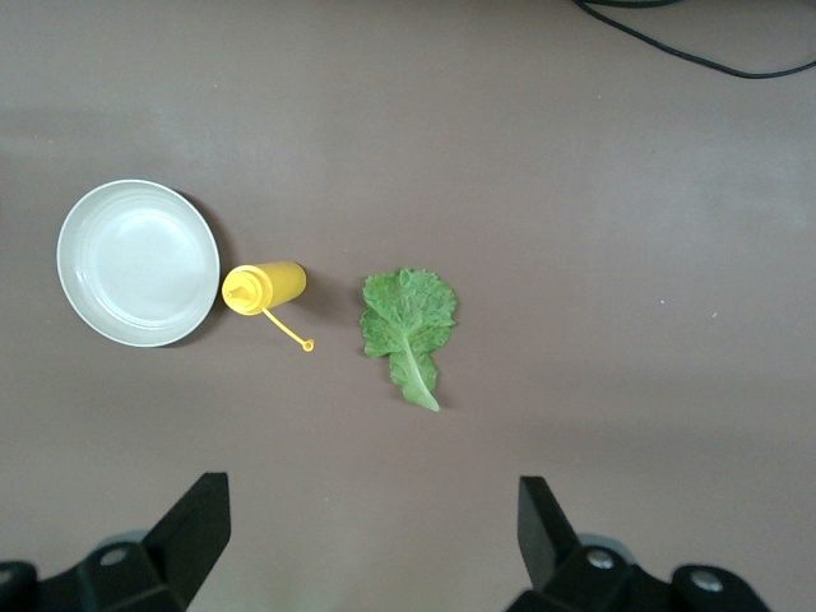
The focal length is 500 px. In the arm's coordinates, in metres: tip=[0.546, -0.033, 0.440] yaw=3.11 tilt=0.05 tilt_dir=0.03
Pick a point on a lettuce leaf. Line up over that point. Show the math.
Lettuce leaf: at (408, 321)
Where the gripper would land: (416, 315)
Error right in the image: about -0.009 m
Error up in the image: about -0.007 m
Image right, in the arm's axes = (cos(yaw), sin(yaw)) = (cos(3.11), sin(3.11)) = (-1.000, 0.032)
Image up, in the arm's axes = (-sin(yaw), cos(yaw)) = (-0.032, -1.000)
Move = error right * image right + error up * image up = -0.009 * (-1.000, 0.032) + (-0.007) * (-0.032, -1.000) = (0.009, 0.007) m
New position = tip + move = (0.546, -0.033) + (0.009, 0.007) = (0.555, -0.026) m
Distance to move = sqrt(0.009^2 + 0.007^2) = 0.011 m
Lined up before the move (within 0.02 m)? 0.011 < 0.02, so yes
